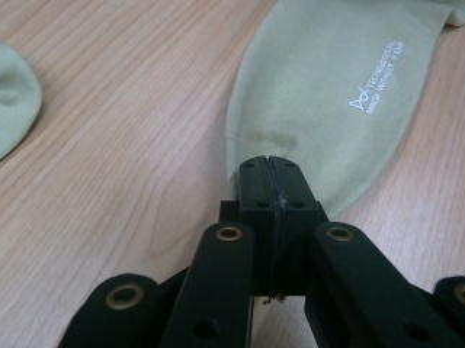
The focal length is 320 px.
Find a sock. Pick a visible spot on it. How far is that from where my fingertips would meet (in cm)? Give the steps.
Where the fingertips would meet: at (263, 195), depth ≈ 11.4 cm
Sock: at (321, 93), depth ≈ 12.3 cm
Ahead = object depth - fingertip depth = 12.3 - 11.4 = 0.9 cm
Right of the fingertips ≈ 2.3 cm
Down from the fingertips ≈ -3.9 cm
Total distance = sqrt(ahead^2 + right^2 + down^2) = sqrt(0.9^2 + 2.3^2 + (-3.9)^2) = 4.6 cm
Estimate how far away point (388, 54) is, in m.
0.146
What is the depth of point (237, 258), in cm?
6.3
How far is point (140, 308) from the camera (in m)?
0.055
